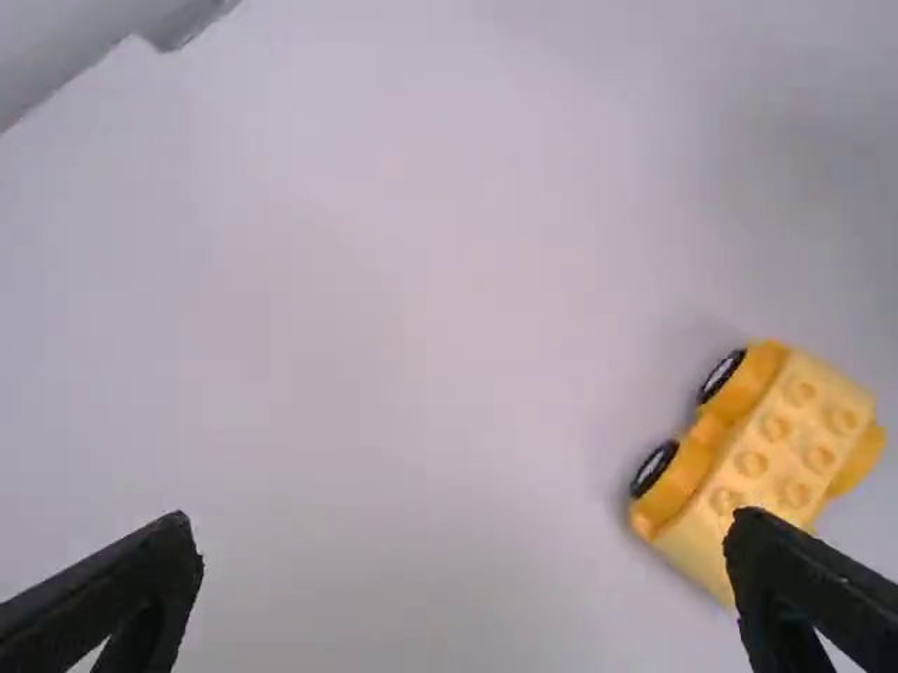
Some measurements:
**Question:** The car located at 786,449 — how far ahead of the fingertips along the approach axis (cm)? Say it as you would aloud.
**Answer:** eight centimetres

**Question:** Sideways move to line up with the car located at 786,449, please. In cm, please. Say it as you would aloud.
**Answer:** right eleven centimetres

